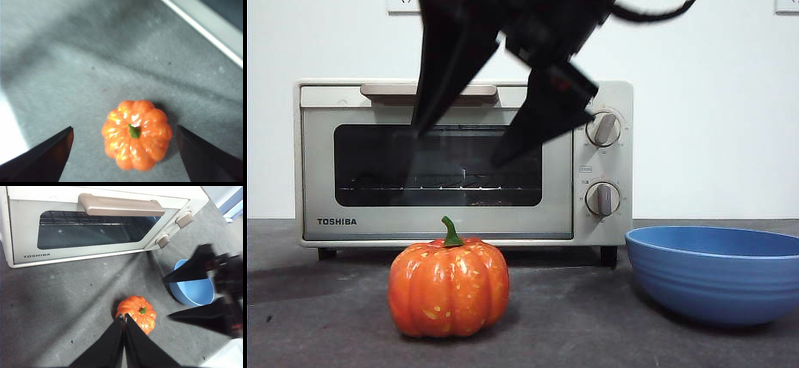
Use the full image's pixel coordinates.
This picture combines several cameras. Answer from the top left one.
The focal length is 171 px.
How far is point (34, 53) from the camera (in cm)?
30.5
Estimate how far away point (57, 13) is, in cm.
31.6
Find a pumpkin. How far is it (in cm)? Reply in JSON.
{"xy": [137, 134], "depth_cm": 17.1}
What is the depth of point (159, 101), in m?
0.229
